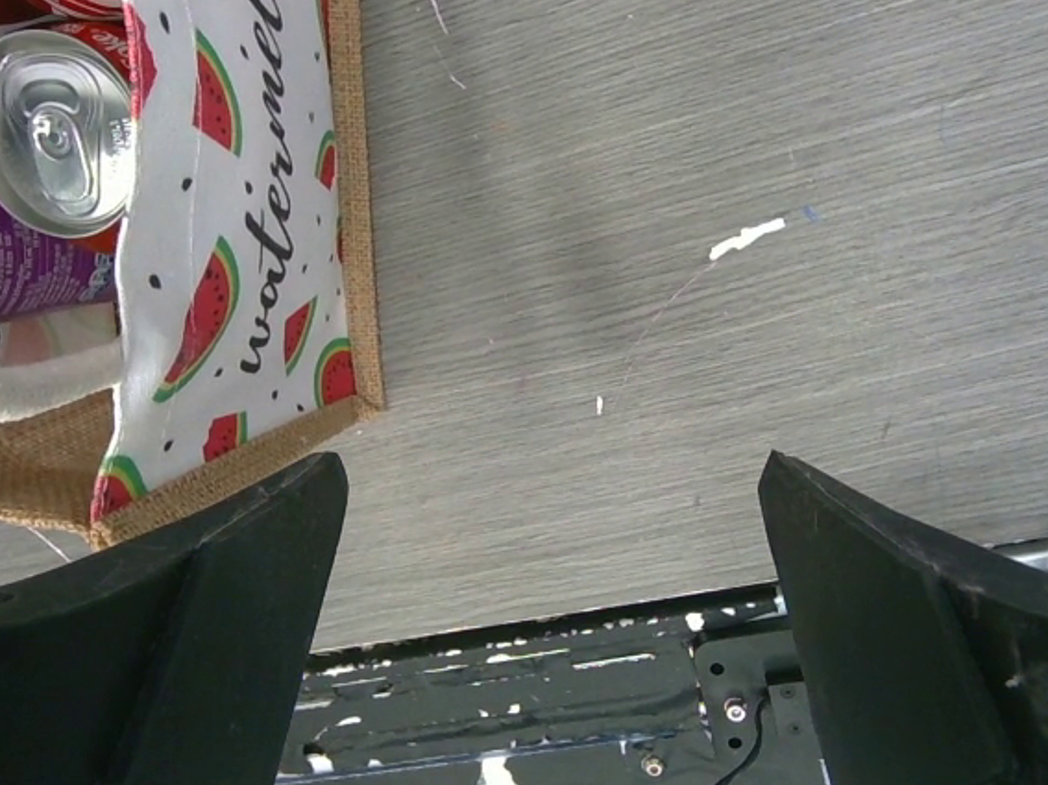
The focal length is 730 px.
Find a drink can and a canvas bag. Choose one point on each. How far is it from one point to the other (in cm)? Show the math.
Drink can: pixel (56, 98), depth ≈ 19.3 cm
Canvas bag: pixel (248, 322), depth ≈ 22.5 cm
Difference in the image plane ≈ 6.9 cm
Depth difference = 22.5 - 19.3 = 3.2 cm
Straight-line distance = √(difference in the image plane² + depth difference²) = √(6.9² + 3.2²) = 7.6 cm
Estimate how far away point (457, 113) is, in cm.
29.1
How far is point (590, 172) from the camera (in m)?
0.290
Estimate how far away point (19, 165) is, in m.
0.198
